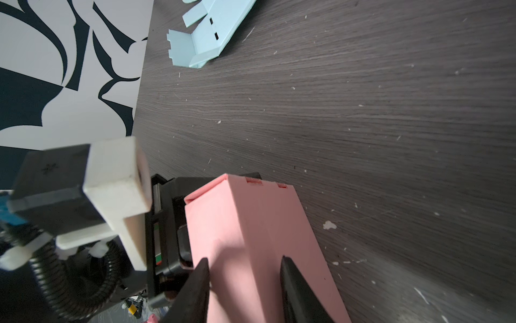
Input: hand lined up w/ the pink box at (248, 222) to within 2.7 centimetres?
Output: Yes
